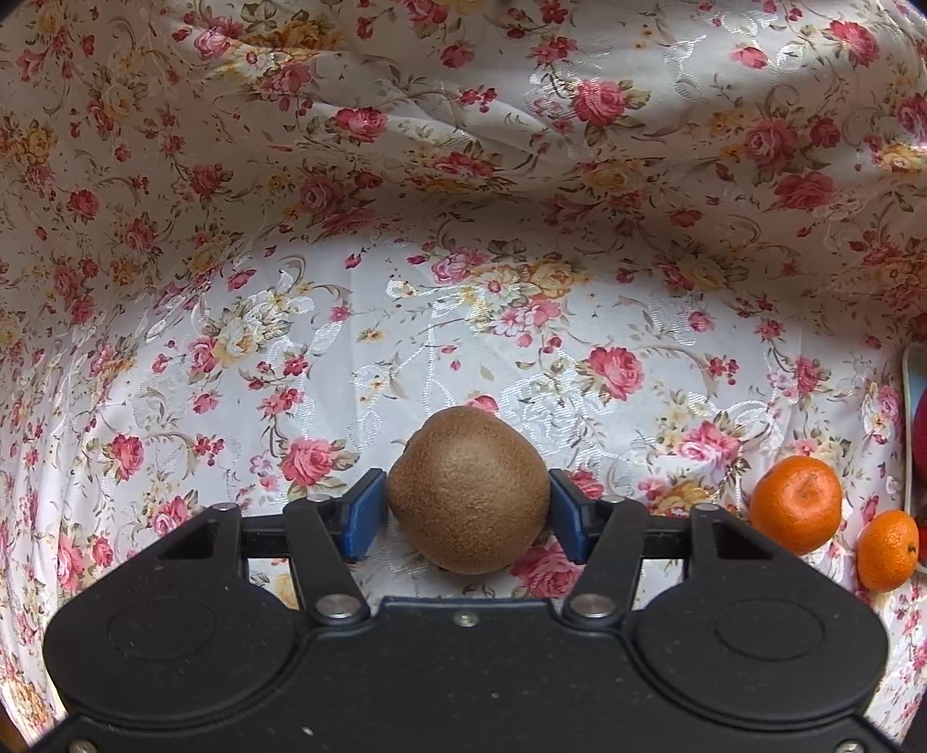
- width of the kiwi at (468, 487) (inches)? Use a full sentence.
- The physical width of the kiwi at (468, 487) comes out to 2.0 inches.
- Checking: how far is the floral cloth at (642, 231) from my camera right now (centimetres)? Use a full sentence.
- The range from the camera to the floral cloth at (642, 231) is 21.2 centimetres.
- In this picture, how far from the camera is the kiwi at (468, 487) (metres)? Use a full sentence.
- In this image, the depth of the kiwi at (468, 487) is roughly 0.124 metres.
